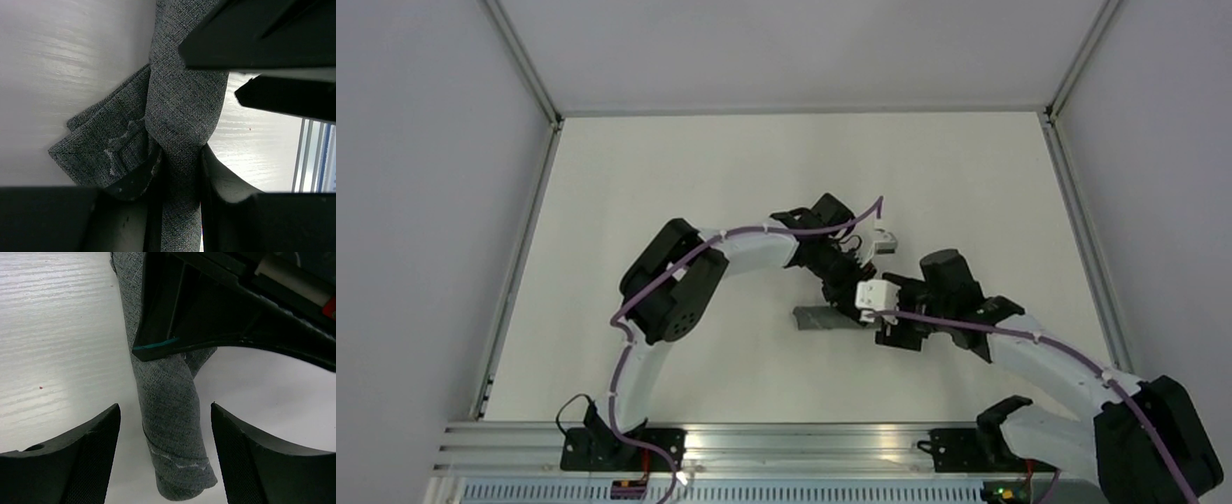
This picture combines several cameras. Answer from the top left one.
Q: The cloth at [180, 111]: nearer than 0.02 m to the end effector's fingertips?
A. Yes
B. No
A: B
